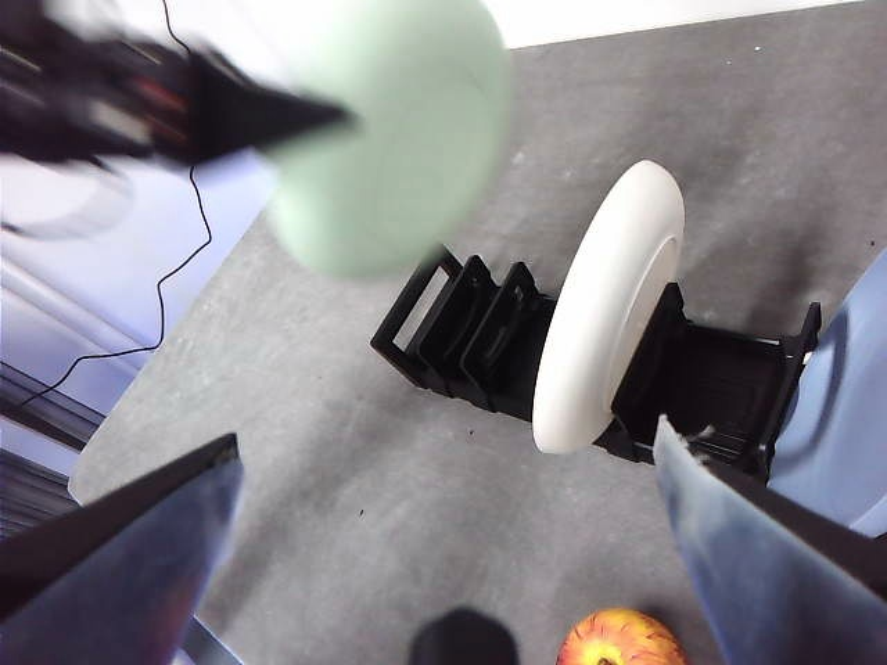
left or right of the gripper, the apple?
I'd say right.
